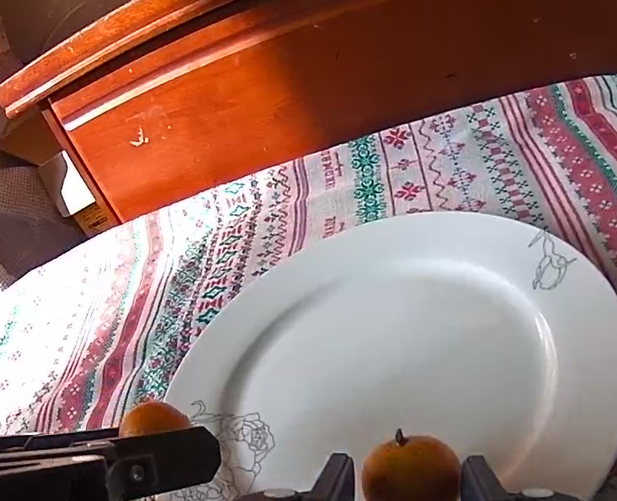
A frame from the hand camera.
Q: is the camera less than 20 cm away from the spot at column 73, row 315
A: Nope
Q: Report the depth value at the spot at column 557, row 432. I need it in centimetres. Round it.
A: 17 cm
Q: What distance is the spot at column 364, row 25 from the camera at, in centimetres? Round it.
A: 35 cm
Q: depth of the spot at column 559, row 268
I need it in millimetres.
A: 225 mm
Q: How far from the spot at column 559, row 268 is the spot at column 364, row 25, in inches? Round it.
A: 8 in
